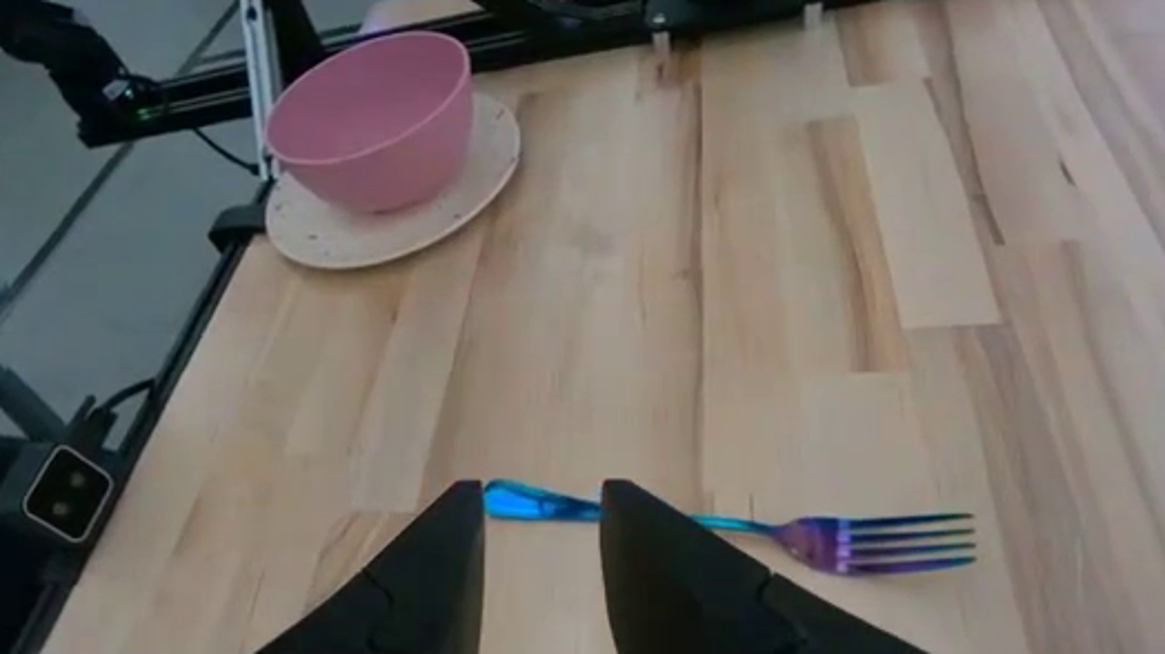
Which way, left or right, should the fork @ (881,546) be dragged across the image to reach the round off-white plate @ (327,236)?
Answer:
Left
The fork @ (881,546) doesn't move. Which way, right or left, does the bowl @ (372,114) need to travel in the image to reach it?
Answer:
Right
Suppose the fingers open to 6cm. Is the bowl @ (372,114) too wide to slip between them?
Answer:
Yes
Camera-relative depth: does the fork @ (881,546) move closer or farther to get to the bowl @ (372,114)?
Answer:
Farther
Can you tell whether the round off-white plate @ (327,236) is farther from the camera or closer to it than the fork @ (881,546)?
Answer:
Farther
If you start at the fork @ (881,546) and move toward the bowl @ (372,114) in the picture, do you go down or up?
Answer:
Up
